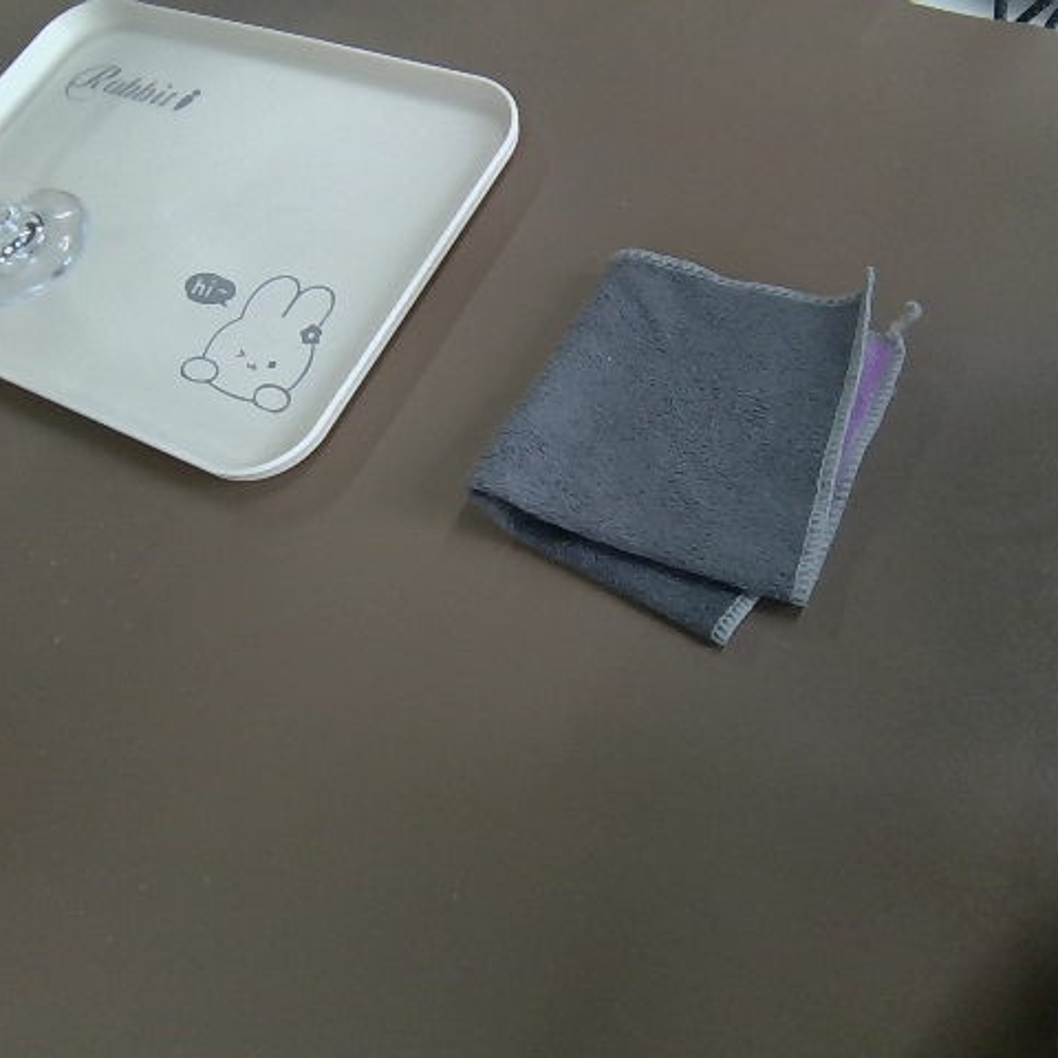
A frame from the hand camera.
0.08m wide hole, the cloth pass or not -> No.
